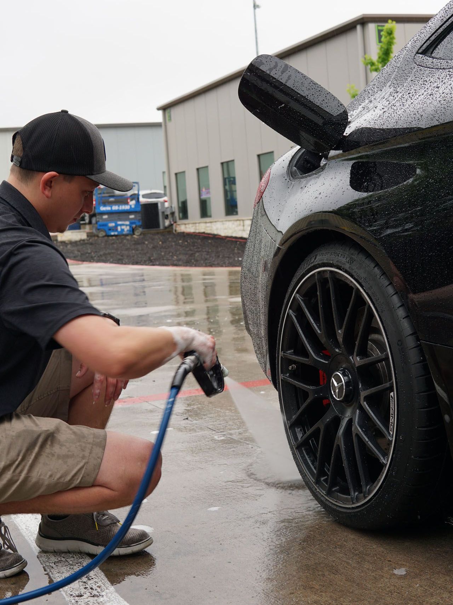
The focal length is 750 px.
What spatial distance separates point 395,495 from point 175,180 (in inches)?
1102

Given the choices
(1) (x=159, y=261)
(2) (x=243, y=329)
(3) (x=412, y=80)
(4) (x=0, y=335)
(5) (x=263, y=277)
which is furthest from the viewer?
(1) (x=159, y=261)

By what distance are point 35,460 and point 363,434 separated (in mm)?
1000

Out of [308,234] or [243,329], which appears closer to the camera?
[308,234]

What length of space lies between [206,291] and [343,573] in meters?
8.70

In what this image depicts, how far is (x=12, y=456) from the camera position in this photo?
6.45 feet

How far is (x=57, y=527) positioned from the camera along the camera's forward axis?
102 inches

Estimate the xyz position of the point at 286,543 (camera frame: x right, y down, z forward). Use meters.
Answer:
(0.20, 0.80, 2.49)

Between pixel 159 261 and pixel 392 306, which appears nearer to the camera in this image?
pixel 392 306

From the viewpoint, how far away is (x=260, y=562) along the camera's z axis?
7.77 feet

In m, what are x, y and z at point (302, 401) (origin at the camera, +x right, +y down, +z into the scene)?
(0.28, 0.37, 2.79)

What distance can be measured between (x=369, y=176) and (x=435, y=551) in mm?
1189

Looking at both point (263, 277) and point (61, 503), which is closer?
point (61, 503)

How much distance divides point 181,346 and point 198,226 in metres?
26.1

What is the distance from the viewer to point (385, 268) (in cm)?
221

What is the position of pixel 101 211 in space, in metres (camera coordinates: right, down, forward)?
(-4.86, -3.53, 28.97)

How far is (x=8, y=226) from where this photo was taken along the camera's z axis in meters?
1.92

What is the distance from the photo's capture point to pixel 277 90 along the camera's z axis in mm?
2453

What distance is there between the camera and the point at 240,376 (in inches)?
201

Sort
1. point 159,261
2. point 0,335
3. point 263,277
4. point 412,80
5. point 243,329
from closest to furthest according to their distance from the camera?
point 0,335
point 412,80
point 263,277
point 243,329
point 159,261

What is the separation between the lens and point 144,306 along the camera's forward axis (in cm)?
955

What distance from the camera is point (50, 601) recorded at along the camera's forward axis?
223 centimetres

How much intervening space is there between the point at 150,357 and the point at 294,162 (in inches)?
54.7
